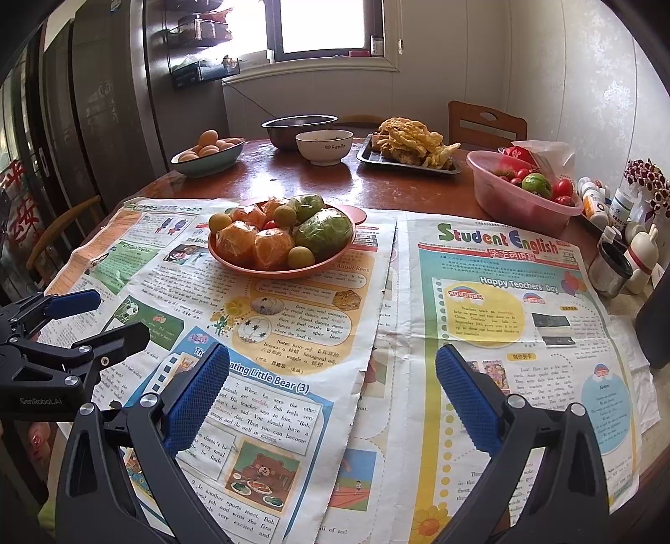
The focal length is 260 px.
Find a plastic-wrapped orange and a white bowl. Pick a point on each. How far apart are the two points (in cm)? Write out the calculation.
Plastic-wrapped orange: pixel (273, 244), depth ≈ 21.6 cm
White bowl: pixel (322, 148), depth ≈ 42.5 cm
Gap across the image ≈ 20.7 cm
Depth gap = 42.5 - 21.6 = 20.9 cm
Straight-line distance = √(gap across the image² + depth gap²) = √(20.7² + 20.9²) = 29.4 cm
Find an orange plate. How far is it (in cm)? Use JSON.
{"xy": [301, 273], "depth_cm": 20.8}
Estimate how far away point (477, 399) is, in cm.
7.1
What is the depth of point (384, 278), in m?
0.234
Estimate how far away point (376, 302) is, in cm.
21.4
